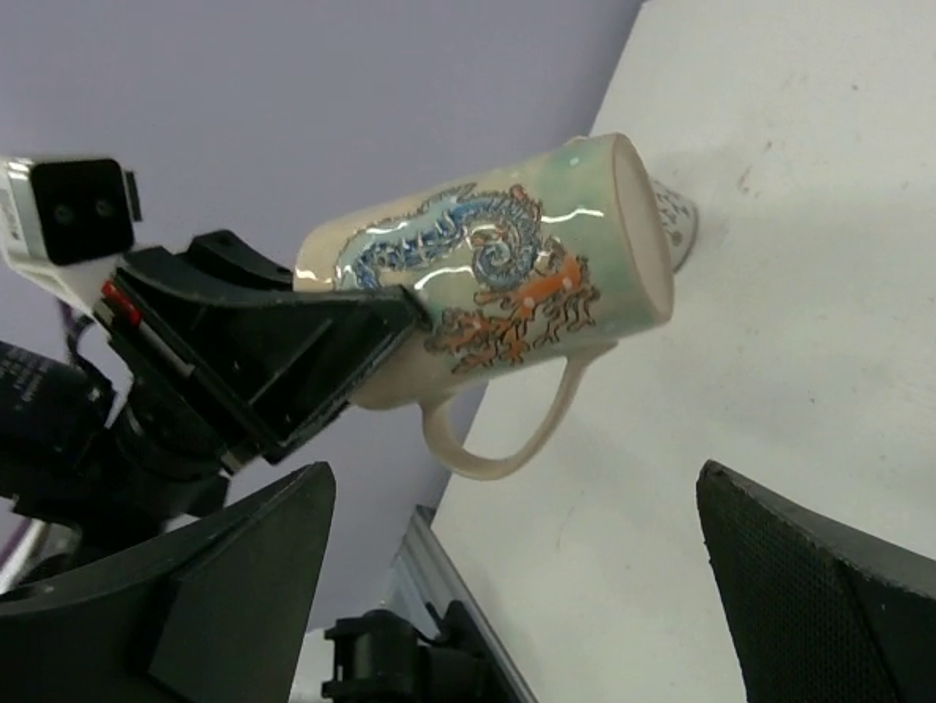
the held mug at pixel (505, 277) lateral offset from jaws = left: 0.1 inches
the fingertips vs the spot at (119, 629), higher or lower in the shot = higher
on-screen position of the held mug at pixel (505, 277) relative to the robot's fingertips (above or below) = above
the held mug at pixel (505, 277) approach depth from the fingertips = 3.5 inches
